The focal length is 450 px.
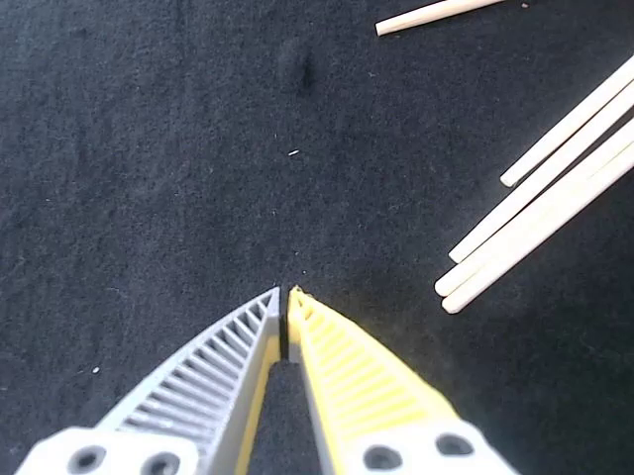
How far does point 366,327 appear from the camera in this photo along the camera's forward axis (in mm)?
151

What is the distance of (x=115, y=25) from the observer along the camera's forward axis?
220mm

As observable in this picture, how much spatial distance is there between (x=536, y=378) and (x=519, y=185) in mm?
61

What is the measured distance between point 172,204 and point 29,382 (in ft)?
0.292

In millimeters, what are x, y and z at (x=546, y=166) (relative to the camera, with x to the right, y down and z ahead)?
(79, -21, 149)

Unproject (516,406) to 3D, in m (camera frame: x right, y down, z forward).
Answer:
(0.062, 0.052, 0.134)

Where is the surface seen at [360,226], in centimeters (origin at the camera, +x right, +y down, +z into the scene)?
(1.9, -0.2, 16.1)

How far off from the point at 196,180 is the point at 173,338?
0.063 metres

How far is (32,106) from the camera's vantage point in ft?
0.715

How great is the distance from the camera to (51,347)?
17.9cm

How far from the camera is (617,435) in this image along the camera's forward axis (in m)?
0.126

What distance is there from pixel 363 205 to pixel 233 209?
0.166 ft

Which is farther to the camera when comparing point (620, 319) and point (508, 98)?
point (508, 98)

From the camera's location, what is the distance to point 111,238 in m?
0.186

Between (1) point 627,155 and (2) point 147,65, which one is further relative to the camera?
(2) point 147,65

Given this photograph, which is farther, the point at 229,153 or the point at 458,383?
the point at 229,153

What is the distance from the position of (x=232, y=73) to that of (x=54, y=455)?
0.527 feet

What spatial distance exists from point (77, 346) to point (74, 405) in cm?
2.1

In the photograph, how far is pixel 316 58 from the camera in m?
0.185

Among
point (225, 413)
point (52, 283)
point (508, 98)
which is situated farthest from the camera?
point (52, 283)

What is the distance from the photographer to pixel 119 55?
21.3 cm

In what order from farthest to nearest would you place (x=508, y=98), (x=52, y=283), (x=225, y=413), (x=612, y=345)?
(x=52, y=283), (x=508, y=98), (x=612, y=345), (x=225, y=413)

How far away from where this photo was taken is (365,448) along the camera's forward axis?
0.073 meters
